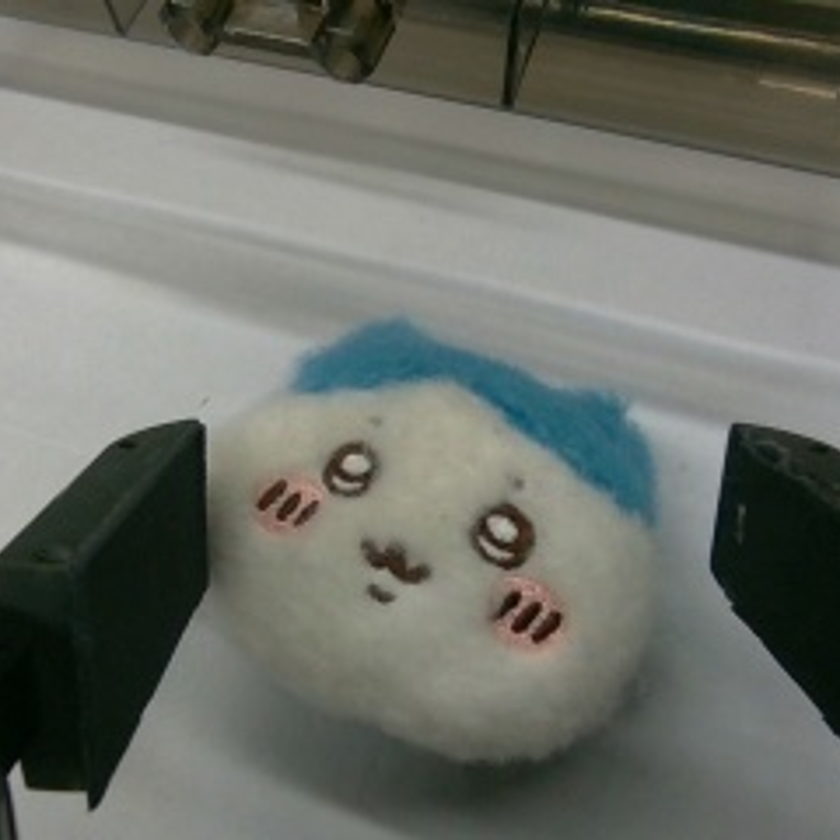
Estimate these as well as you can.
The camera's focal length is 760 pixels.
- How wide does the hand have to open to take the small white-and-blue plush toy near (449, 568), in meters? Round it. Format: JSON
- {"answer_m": 0.06}
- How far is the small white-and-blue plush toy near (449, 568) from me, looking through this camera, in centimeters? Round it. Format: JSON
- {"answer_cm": 9}
